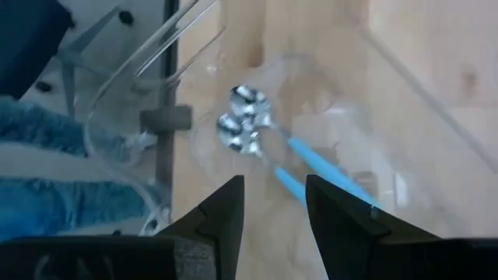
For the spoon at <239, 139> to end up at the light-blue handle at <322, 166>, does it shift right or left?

Right

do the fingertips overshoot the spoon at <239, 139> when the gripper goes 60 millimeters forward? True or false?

False

